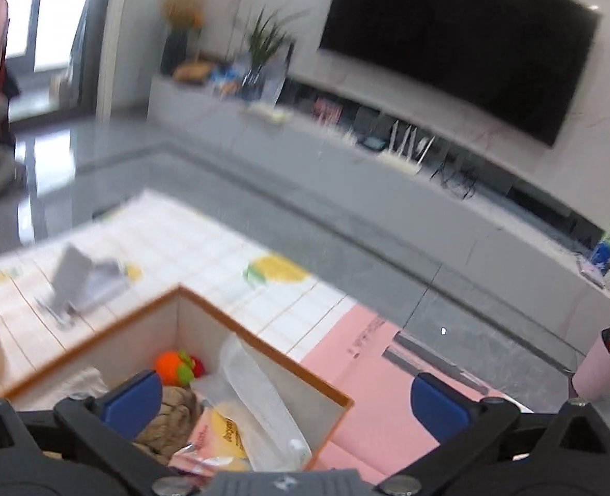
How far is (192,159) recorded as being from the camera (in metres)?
1.93

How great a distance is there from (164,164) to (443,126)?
4.471 ft

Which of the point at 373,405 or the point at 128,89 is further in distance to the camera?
the point at 128,89

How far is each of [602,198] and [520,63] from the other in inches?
27.71

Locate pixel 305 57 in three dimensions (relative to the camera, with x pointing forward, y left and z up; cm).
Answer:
(190.3, -1.2, 101.8)

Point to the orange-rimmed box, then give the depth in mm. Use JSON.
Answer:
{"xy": [232, 326], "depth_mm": 367}

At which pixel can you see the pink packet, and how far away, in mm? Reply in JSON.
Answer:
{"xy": [216, 439], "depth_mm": 300}

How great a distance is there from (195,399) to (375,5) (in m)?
1.79

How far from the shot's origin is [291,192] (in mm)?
1872

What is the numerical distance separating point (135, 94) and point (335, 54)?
4.542 feet

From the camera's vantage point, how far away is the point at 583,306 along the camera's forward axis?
1.35 meters

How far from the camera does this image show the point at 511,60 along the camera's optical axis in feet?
4.37

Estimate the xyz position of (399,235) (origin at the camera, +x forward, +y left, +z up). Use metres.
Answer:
(1.732, -0.430, 0.060)

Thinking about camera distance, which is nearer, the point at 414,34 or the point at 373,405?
the point at 373,405

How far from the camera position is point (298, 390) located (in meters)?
0.34

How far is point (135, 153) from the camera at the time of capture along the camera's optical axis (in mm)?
1853

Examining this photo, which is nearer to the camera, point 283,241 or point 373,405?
point 373,405

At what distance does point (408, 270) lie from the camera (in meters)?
1.57

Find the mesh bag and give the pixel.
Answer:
(260, 402)

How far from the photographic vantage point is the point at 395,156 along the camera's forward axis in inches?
69.16
